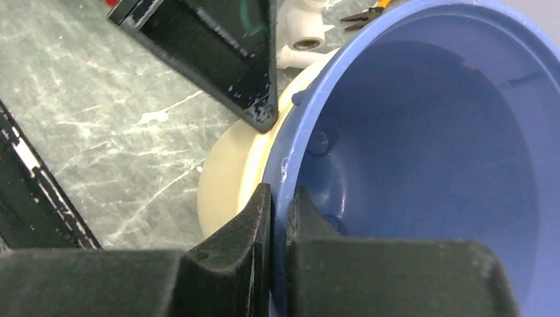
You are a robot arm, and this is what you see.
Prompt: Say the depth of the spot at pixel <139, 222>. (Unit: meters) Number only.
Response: 0.404

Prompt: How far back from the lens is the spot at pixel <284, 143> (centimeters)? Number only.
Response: 13.6

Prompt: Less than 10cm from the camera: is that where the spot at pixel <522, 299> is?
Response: nope

